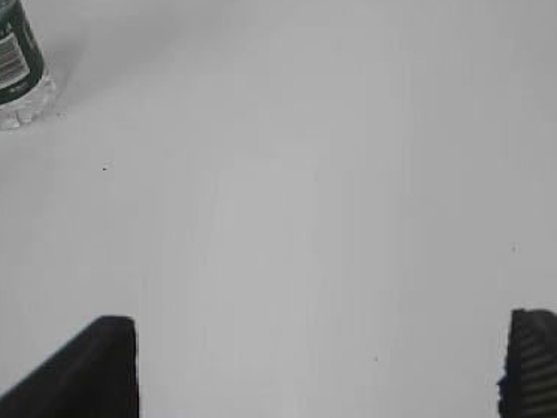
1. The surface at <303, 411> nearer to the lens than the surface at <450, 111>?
yes
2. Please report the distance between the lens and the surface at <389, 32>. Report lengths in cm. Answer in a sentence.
The camera is separated from the surface at <389, 32> by 50.0 centimetres.
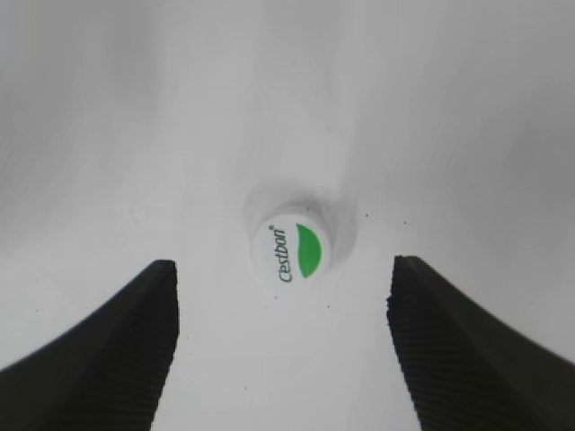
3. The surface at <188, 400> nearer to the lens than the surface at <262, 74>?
no
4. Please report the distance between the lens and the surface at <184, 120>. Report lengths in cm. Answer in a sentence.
The camera is separated from the surface at <184, 120> by 16.1 centimetres.
